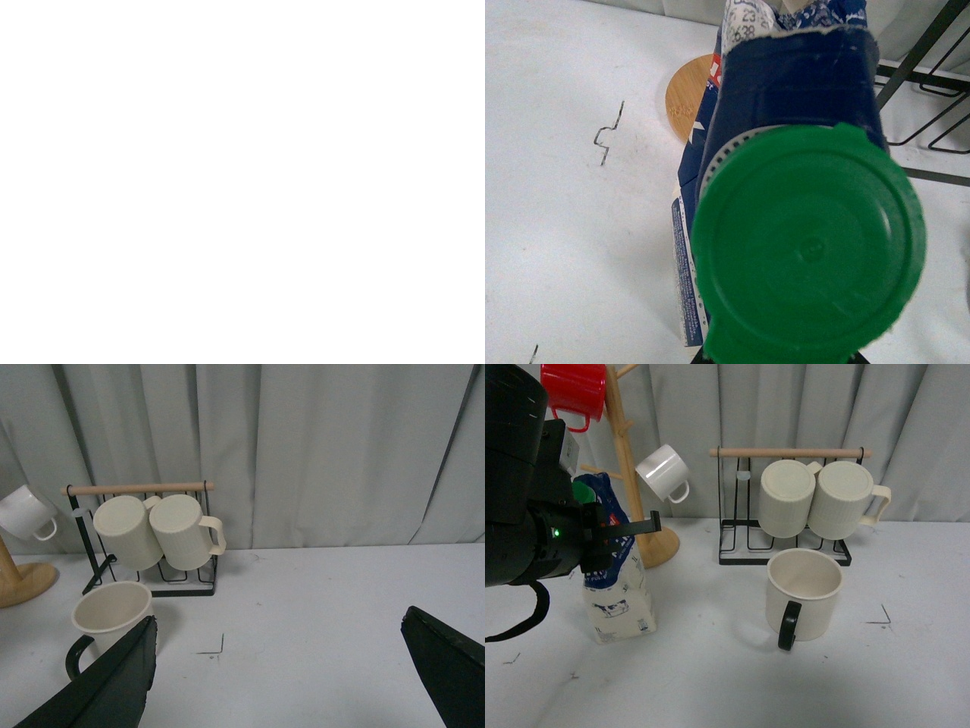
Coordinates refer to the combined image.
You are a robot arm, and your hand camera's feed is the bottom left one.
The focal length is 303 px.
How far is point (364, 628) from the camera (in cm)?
44.6
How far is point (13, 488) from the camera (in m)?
0.543
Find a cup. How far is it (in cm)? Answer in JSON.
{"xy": [111, 610], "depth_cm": 41.7}
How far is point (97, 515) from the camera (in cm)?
42.9
